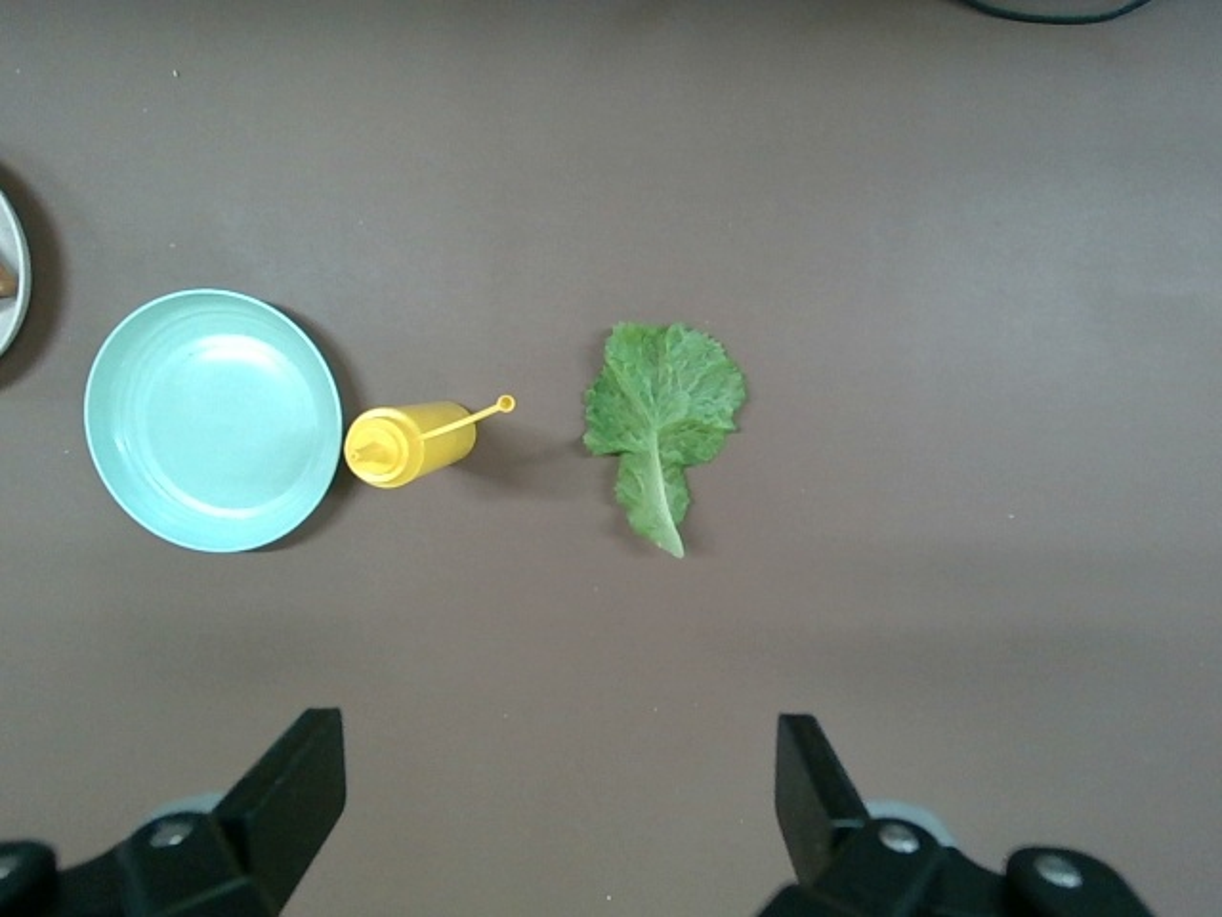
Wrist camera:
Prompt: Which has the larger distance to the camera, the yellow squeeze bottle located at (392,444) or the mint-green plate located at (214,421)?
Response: the mint-green plate

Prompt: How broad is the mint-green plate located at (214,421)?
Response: roughly 19.5 cm

